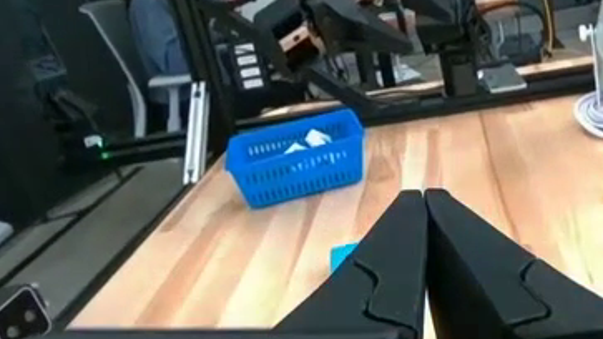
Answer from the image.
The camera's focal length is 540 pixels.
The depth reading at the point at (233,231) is 57.3 cm.
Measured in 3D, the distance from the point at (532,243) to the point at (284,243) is 22.6 cm.
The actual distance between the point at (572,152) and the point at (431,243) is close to 52.7 cm.
